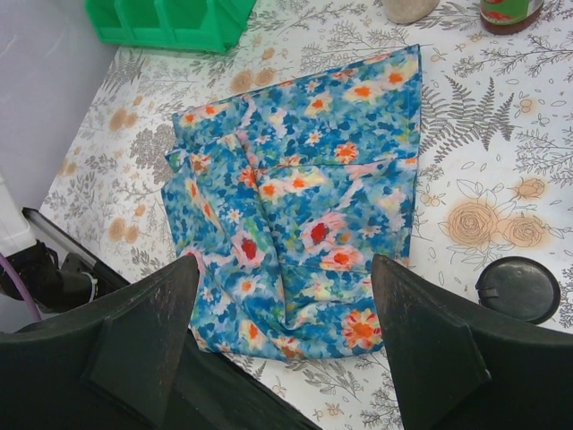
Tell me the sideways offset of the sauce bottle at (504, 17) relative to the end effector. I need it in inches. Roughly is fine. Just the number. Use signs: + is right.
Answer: 8
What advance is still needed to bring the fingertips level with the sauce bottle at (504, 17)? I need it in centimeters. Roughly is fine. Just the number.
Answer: 28
